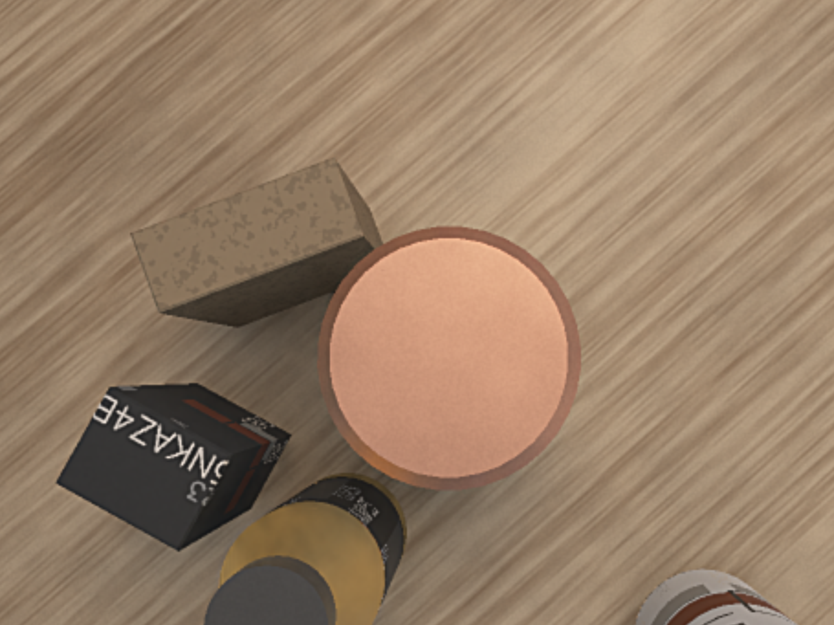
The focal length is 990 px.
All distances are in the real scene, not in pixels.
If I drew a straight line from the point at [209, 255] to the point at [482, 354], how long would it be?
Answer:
3.4 in
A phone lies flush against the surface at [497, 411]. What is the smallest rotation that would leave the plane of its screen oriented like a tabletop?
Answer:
0°
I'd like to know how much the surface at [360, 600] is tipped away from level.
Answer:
70°
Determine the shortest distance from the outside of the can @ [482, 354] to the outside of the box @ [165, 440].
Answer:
1.3 in
